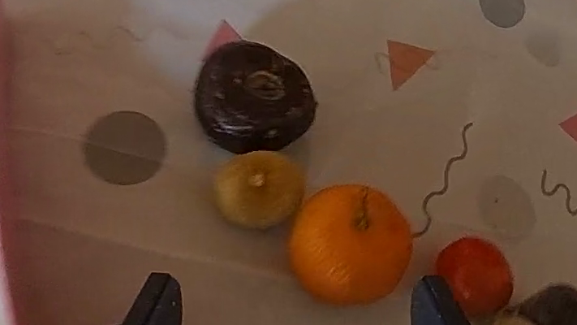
From the camera's view, compared with the small yellow-brown fruit located at (x=259, y=189), is the small red fruit located at (x=474, y=275) right or left?
1) left 2) right
Answer: 2
Tell me whether the small yellow-brown fruit located at (x=259, y=189) needs to go down or up in the image to reach the small red fruit located at (x=474, y=275).
1) down 2) up
Answer: 1
What camera-frame translation would place the dark round fruit located at (x=255, y=96) exactly where the small yellow-brown fruit located at (x=259, y=189) is (left/right, up/down, forward/back)?
1) 0 centimetres to the right, 3 centimetres down, 2 centimetres back 2) 0 centimetres to the right, 3 centimetres up, 2 centimetres back
Answer: 1
To reach the orange located at (x=350, y=244), does the small red fruit located at (x=474, y=275) need to go left or right, judging by the image?
1) right 2) left
Answer: 2
If the fingers spread to 4.8 centimetres, is the small yellow-brown fruit located at (x=259, y=189) too wide for them?
1) Yes 2) No
Answer: 2
